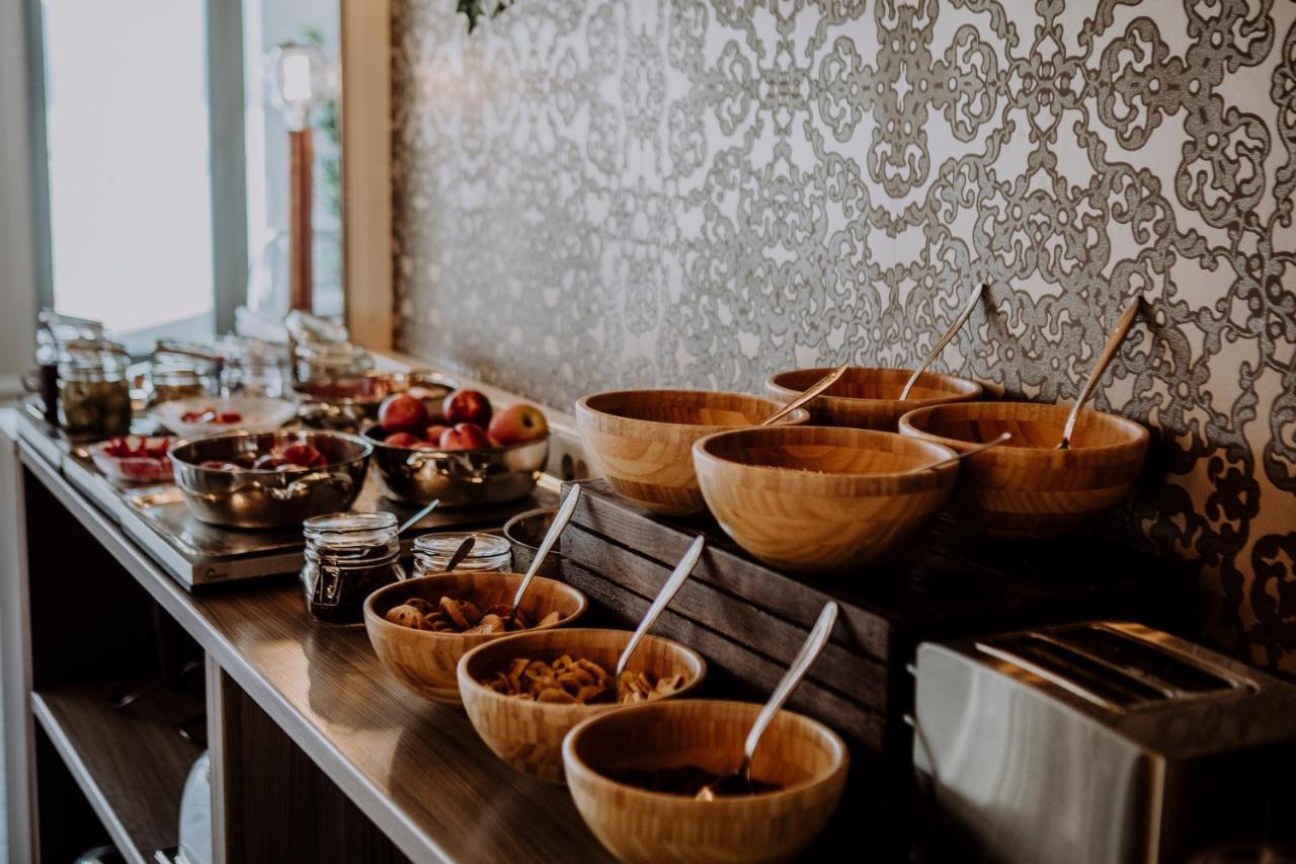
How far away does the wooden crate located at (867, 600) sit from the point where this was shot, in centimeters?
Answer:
roughly 147.5 centimeters
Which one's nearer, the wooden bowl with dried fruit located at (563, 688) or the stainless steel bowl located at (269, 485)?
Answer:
the wooden bowl with dried fruit
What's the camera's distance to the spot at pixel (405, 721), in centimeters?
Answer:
roughly 167.5 centimeters
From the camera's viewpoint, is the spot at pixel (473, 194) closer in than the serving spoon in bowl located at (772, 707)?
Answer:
no
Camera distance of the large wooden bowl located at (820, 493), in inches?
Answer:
roughly 57.3 inches
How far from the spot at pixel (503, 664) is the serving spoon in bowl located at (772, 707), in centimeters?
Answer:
roughly 27.2 centimeters
